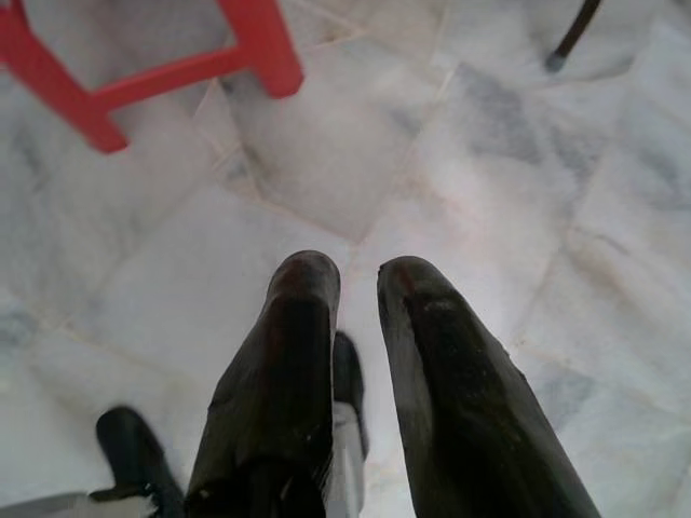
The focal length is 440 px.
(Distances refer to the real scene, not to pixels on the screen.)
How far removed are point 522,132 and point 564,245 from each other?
0.193 metres

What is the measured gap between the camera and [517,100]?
0.697 m

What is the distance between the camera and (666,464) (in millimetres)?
670

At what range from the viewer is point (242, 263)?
0.668 m

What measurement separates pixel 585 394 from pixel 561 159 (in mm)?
372

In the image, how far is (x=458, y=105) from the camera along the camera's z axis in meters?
0.694

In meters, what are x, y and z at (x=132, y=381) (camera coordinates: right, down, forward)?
(-0.318, 0.194, 0.653)

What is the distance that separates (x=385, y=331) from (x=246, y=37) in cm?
52.9

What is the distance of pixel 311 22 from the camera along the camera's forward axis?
27.46 inches

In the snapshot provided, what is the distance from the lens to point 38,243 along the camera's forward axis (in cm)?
66.4

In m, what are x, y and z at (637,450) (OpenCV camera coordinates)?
(0.456, 0.307, 0.670)

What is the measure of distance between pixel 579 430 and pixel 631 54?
2.009ft

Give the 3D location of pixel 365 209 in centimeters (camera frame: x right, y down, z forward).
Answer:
(3.4, -6.7, 67.9)

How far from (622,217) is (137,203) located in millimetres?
765

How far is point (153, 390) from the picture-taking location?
653mm

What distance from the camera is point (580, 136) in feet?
2.287

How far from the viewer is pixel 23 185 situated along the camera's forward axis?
0.671m

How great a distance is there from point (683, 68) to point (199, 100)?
0.792 m
